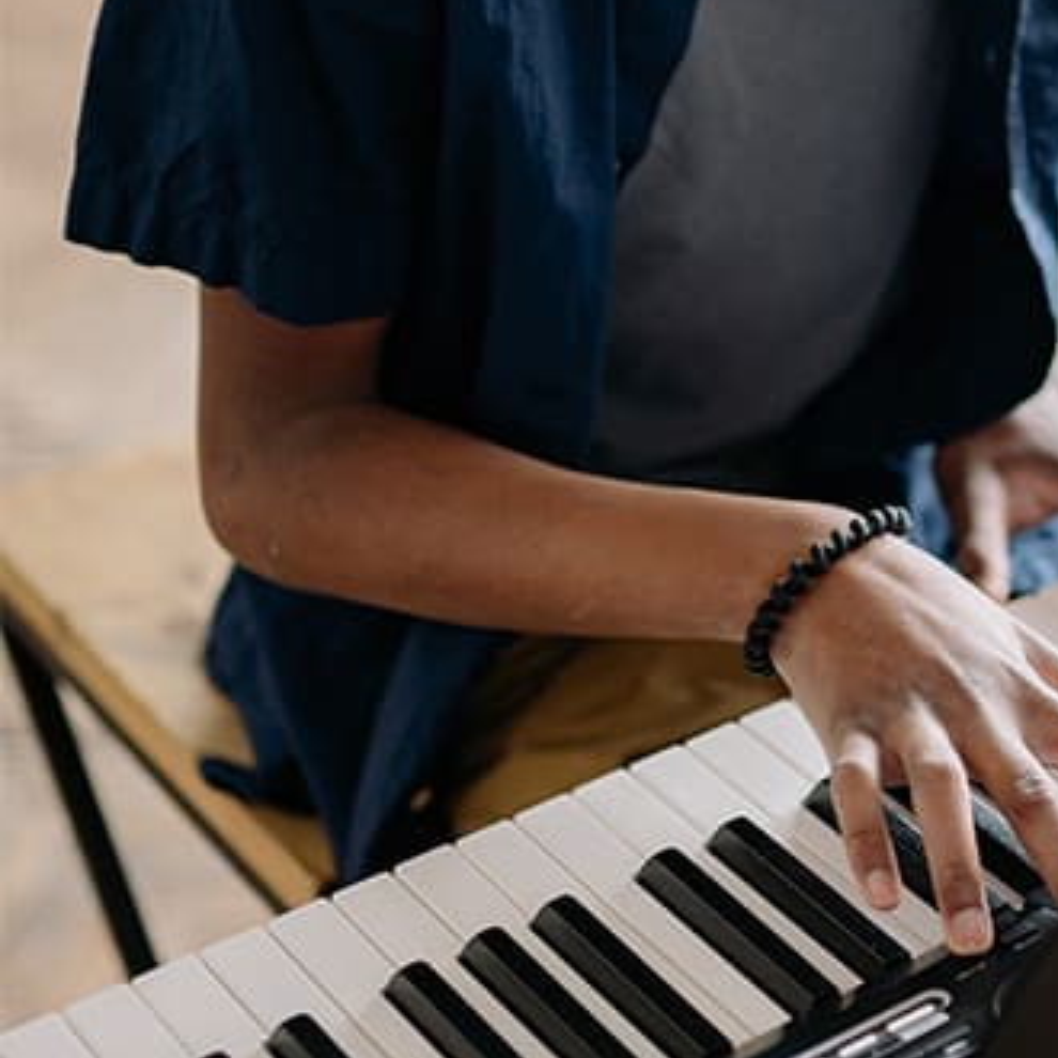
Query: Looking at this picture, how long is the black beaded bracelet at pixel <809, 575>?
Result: Approx. 7cm.
